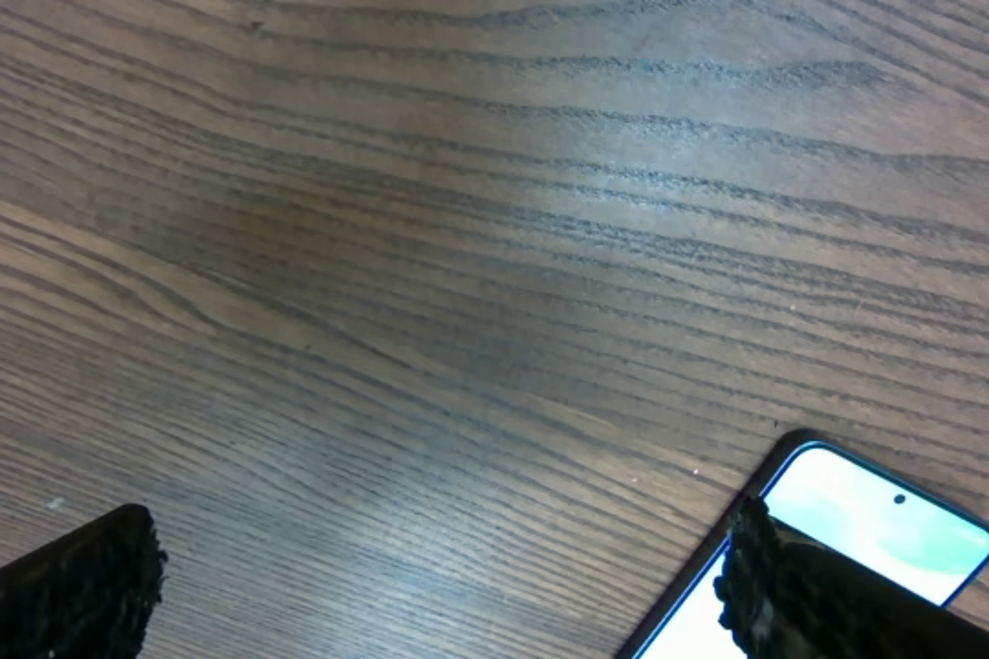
- In a straight line, how far is the phone from the fingertips?
(A) 17.4 centimeters
(B) 29.1 centimeters
(C) 10.4 centimeters
(D) 6.2 centimeters
- A
